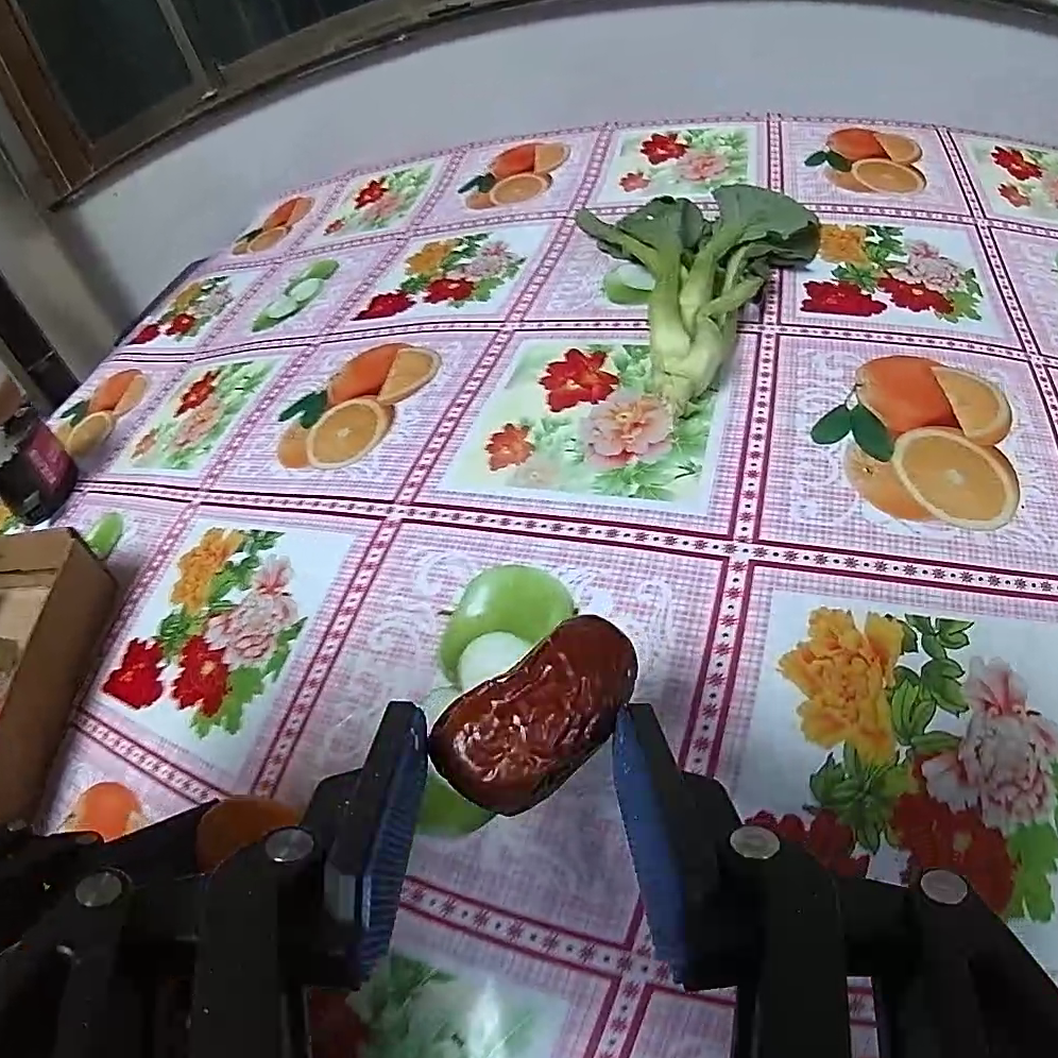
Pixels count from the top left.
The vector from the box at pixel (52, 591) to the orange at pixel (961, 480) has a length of 35 centimetres.
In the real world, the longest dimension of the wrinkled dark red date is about 4 centimetres.
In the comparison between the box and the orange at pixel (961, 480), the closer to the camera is the orange.
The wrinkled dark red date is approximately 2 centimetres in width.
